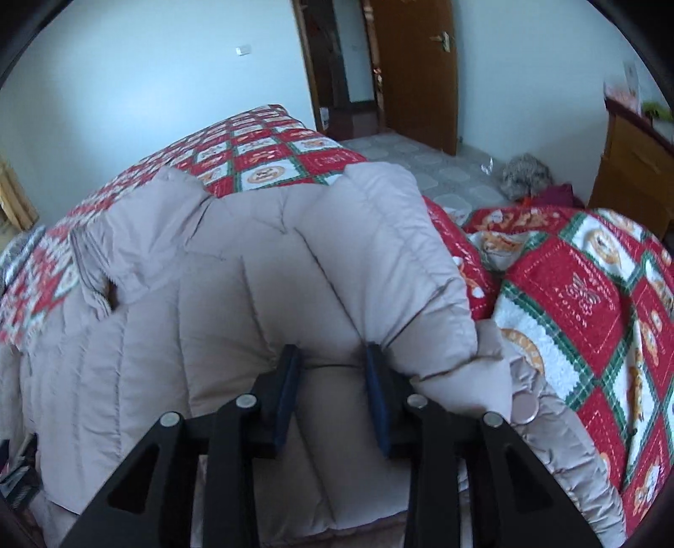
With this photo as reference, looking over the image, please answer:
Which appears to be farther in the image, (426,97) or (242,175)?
(426,97)

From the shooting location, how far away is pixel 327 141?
394 millimetres

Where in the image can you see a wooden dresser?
(632, 169)

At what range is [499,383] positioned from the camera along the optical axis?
7.5cm

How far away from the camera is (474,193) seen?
4.103 ft

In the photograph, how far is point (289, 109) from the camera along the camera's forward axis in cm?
170.5

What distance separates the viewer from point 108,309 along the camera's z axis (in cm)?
15.4

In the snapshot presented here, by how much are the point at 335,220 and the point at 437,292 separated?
71 millimetres

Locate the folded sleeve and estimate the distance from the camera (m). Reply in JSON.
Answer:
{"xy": [400, 261], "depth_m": 0.114}

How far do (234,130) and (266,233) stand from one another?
60.9 cm

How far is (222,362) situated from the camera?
0.113 metres

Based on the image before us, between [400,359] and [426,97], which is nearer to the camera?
[400,359]

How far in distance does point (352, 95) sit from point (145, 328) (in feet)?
13.480

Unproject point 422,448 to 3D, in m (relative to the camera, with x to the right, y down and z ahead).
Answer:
(0.024, 0.041, 0.054)

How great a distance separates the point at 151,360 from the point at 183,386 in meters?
0.033

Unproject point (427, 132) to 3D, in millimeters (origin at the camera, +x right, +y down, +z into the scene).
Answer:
(804, -1279, 1752)

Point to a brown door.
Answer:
[417, 72]

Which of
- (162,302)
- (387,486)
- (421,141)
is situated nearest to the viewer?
(387,486)

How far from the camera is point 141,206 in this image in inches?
7.08

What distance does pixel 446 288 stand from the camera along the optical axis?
0.343ft
